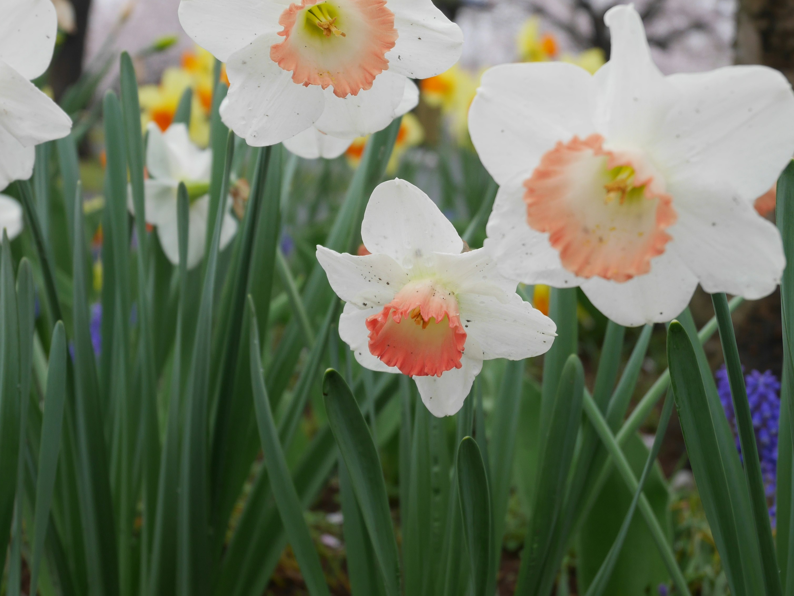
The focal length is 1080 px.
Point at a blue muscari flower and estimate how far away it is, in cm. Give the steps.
Location: (759, 422)
Edge pixels: (747, 375), (774, 519)
Apparent size = √((774 − 747)² + (519 − 375)²) = 147 px
Real size ≈ 6.4 cm
Depth = focal length × real size ÷ apparent size = 1080 × 6.4 ÷ 147 = 47.0 cm
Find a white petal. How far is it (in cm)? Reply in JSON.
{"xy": [730, 127], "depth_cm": 27.4}
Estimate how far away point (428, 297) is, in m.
0.31
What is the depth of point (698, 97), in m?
0.28
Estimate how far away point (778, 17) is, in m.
0.63
